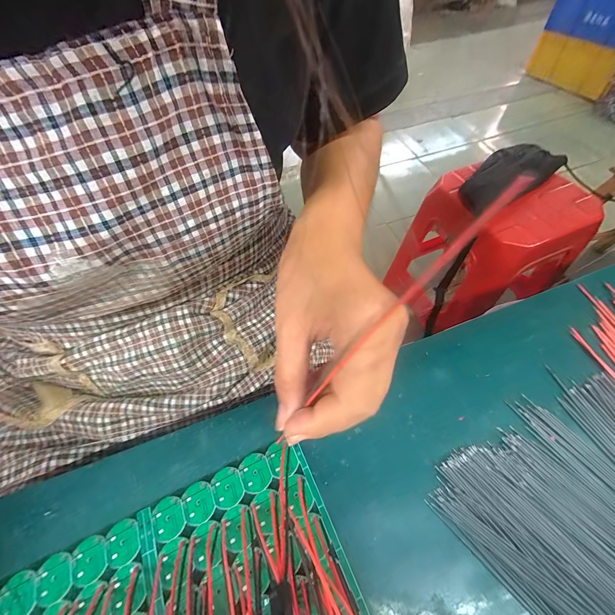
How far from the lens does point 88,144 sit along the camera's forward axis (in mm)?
127

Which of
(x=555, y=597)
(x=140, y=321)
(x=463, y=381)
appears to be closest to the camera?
(x=555, y=597)

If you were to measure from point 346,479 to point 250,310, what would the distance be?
170 millimetres

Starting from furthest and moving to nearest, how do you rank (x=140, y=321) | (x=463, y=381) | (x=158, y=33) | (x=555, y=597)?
(x=140, y=321)
(x=463, y=381)
(x=555, y=597)
(x=158, y=33)

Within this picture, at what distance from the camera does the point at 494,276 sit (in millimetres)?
762

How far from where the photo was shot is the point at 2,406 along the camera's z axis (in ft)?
0.922

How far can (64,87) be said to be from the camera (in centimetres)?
11.9

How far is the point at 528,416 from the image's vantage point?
0.666 ft

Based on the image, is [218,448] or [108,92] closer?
[108,92]

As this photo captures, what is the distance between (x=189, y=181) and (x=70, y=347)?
0.631 feet

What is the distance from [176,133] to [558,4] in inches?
111.26

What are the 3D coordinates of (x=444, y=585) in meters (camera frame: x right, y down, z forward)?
(0.075, 0.153, 0.160)

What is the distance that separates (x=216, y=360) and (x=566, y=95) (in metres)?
2.609

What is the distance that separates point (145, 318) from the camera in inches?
9.77

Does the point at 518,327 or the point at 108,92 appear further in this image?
the point at 518,327

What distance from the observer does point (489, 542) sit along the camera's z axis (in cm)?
16.7

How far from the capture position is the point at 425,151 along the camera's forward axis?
164.9 cm

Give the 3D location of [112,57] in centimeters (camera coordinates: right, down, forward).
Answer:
(-7.9, -10.1, 11.8)

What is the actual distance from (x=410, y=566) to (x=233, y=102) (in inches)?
10.39

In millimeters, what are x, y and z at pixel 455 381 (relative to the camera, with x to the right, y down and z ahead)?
(111, 56, 219)

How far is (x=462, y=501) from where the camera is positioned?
0.177 m

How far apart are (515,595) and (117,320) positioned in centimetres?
31.3

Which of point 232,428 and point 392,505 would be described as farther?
point 232,428
